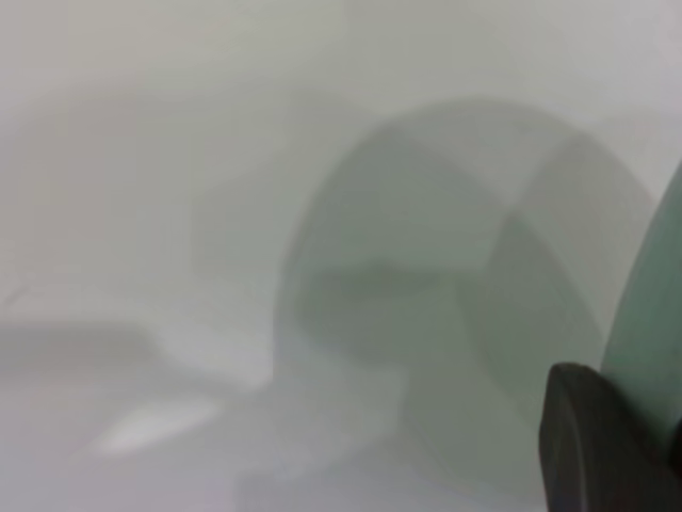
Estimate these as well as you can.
Please report the distance between the lens and pixel (43, 25). Answer in inches. Tell me briefly.
Depth: 6.8 inches.
Please report the distance between the lens and pixel (92, 461). Answer in inches. Tell me briefly.
Depth: 6.4 inches.
Please report the distance between the lens and pixel (122, 489). Answer in inches. Tell me briefly.
Depth: 6.4 inches.
Please report the distance between the lens and pixel (616, 400). Answer in inches. Tell me briefly.
Depth: 4.4 inches.
